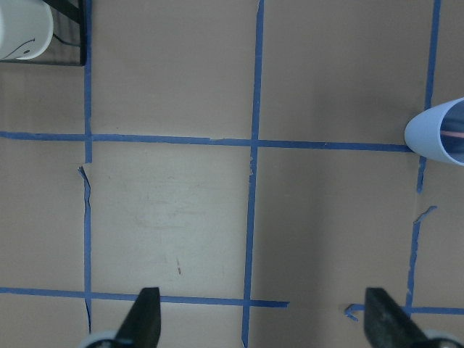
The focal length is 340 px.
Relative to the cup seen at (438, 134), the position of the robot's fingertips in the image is lower.
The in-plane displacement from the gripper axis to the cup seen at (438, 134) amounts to 21.7 cm to the right and 7.8 cm up.
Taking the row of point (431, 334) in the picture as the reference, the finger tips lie above it.
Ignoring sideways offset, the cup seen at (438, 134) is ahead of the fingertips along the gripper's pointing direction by 23.0 cm.
